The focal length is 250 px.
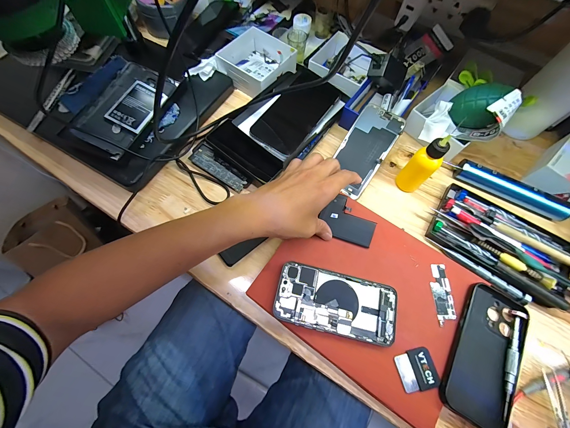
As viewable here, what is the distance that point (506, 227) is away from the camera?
0.33m

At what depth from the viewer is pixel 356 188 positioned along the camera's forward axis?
0.37m

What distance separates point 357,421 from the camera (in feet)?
1.22

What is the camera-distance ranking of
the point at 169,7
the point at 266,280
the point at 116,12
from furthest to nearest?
the point at 169,7, the point at 116,12, the point at 266,280

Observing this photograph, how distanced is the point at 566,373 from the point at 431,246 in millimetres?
191

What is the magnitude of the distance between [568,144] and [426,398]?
0.41 m

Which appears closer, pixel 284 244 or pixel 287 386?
pixel 284 244

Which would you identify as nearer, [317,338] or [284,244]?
[317,338]

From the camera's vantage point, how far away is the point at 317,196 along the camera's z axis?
0.26m

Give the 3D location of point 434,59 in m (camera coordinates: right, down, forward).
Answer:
(0.267, -0.275, 0.442)

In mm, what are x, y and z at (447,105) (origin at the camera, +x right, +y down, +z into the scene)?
(243, -161, 371)

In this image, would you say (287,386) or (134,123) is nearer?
(134,123)

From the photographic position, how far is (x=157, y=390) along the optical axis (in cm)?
36.4

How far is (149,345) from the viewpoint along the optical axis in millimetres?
402

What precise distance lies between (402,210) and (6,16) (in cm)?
49.2

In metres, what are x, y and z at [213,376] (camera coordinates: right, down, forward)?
(-0.114, 0.258, 0.396)

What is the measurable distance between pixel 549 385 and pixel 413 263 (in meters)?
0.18

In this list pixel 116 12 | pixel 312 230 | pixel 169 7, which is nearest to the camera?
pixel 312 230

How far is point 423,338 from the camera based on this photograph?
29.4 centimetres

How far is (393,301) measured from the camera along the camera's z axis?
303 millimetres

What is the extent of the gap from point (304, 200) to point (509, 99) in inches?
12.29

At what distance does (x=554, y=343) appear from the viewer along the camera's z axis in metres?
0.31

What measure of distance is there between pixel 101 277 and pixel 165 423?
28.0 centimetres
